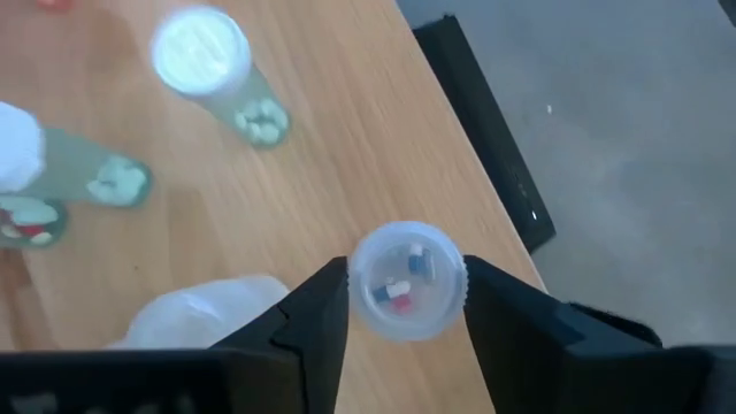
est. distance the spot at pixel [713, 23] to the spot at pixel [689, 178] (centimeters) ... 53.1
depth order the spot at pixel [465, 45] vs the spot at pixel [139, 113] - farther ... spot at pixel [465, 45]
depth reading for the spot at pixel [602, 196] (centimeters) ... 114.9
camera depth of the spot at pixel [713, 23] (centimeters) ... 121.2
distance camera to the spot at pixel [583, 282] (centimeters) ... 112.7
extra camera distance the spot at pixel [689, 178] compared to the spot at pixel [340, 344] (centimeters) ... 106.3
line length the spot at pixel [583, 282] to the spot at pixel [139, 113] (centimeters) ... 124.3
